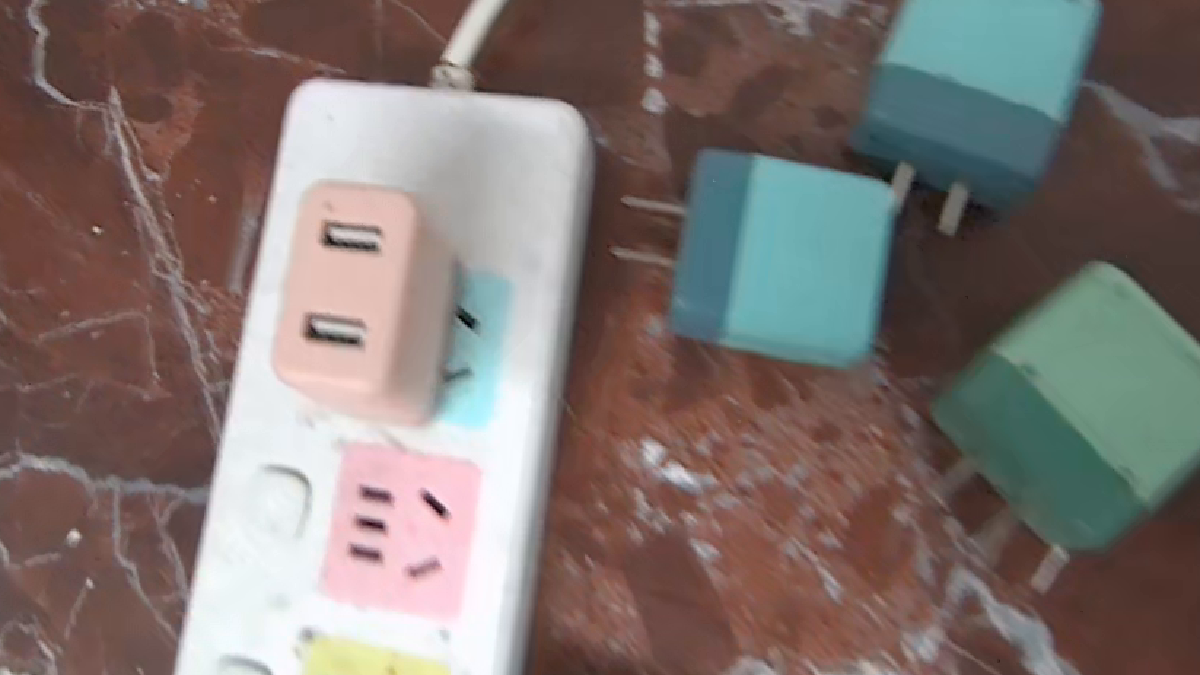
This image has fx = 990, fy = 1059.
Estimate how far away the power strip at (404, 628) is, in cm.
23.8
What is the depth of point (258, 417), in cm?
24.5
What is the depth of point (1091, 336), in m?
0.214
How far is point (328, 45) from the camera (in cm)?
29.6
